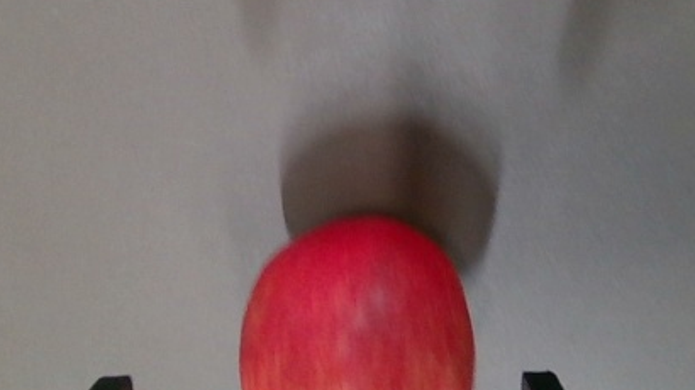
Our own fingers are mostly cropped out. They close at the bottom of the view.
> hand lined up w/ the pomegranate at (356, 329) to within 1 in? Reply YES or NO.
YES
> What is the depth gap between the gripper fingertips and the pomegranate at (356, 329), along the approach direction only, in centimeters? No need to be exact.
1 cm from the fingertips.
